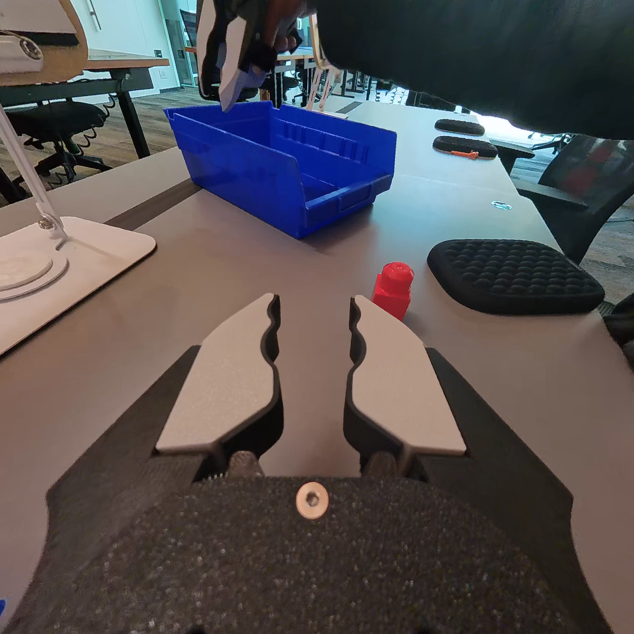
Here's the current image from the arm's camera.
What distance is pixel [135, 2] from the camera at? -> 403.8 centimeters
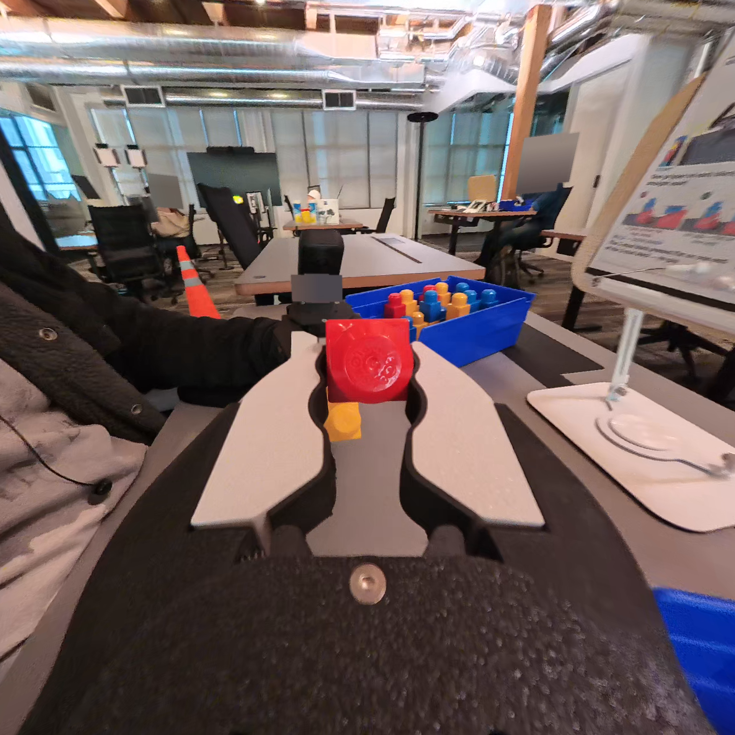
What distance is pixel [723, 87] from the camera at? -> 30.1 centimeters
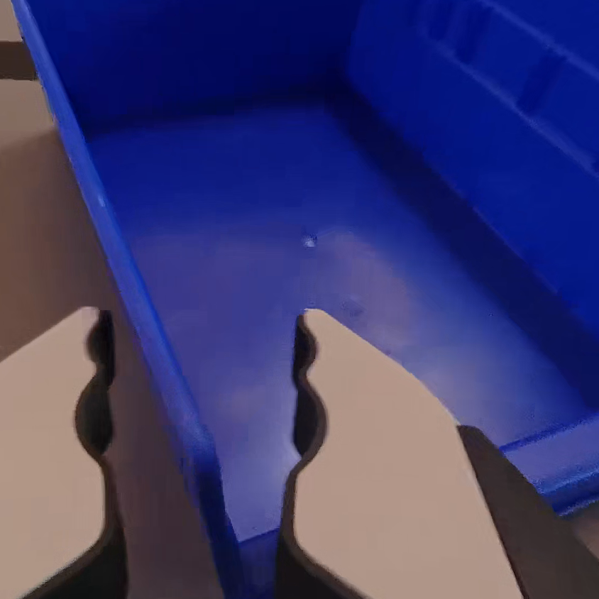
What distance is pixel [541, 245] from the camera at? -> 28.4 centimeters
